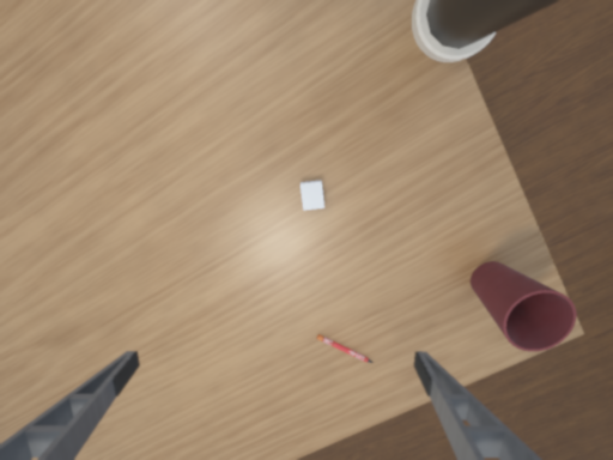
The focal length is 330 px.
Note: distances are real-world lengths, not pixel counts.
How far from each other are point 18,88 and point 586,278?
1859 millimetres

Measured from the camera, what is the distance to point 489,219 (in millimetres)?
422

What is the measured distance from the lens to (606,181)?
49.69 inches

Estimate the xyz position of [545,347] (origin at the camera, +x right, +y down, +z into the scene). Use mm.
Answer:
(261, 129, 356)

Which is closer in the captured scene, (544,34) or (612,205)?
(544,34)

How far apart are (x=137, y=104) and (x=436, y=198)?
38.5 centimetres

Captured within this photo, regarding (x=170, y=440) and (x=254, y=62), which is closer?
(x=254, y=62)

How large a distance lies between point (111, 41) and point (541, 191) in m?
1.461

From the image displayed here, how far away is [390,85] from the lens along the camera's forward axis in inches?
14.90

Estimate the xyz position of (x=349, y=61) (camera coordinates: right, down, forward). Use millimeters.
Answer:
(48, -192, 372)

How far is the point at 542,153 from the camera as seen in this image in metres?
1.238

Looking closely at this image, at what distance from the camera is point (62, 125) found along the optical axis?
401 millimetres

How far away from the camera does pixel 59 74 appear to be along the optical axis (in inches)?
15.14

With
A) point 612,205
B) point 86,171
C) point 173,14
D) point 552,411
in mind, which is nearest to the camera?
point 173,14

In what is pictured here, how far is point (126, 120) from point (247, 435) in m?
0.509

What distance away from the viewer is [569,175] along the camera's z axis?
125.9 centimetres

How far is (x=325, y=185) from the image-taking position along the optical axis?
1.360ft
